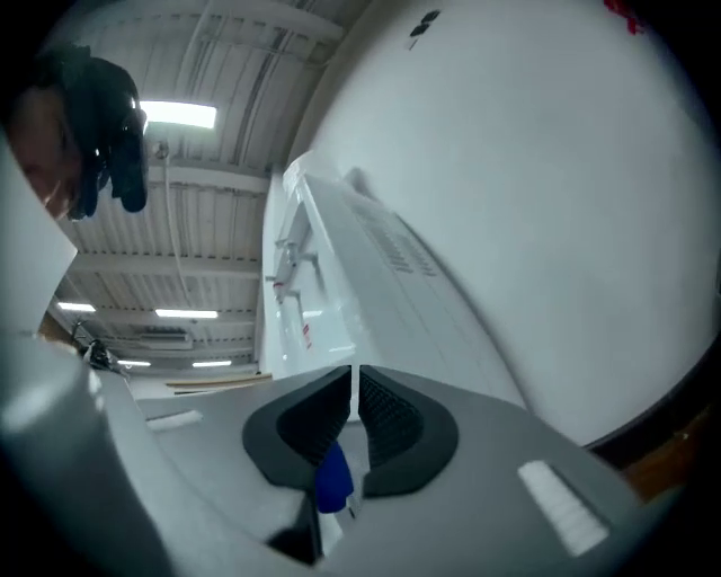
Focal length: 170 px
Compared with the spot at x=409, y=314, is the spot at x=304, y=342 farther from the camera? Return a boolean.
true
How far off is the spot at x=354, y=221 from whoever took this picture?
28.1 centimetres
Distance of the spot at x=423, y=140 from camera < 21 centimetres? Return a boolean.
false
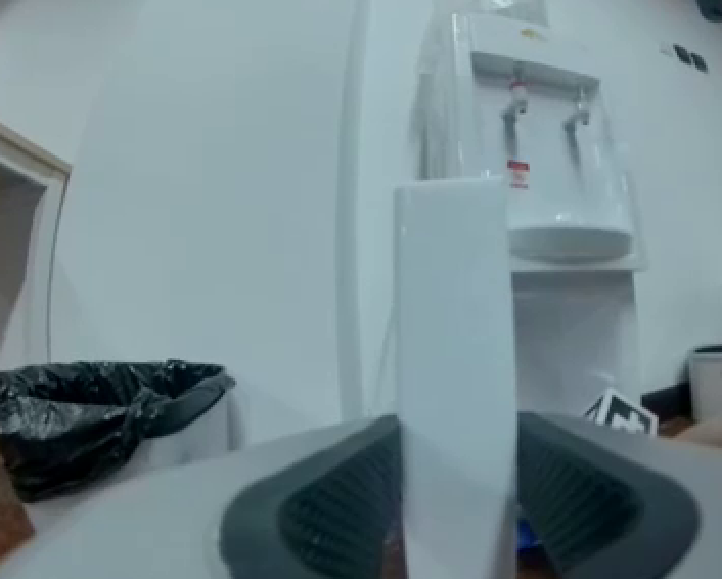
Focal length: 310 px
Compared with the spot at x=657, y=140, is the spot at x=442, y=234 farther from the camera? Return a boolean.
false
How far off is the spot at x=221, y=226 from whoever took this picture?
42.8 centimetres
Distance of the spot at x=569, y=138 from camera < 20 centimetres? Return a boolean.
false
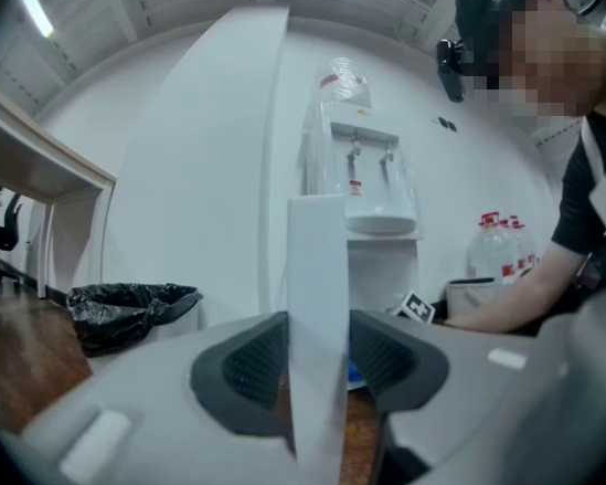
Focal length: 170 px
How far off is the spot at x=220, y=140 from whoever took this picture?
41.8 centimetres
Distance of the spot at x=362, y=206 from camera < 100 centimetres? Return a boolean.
true
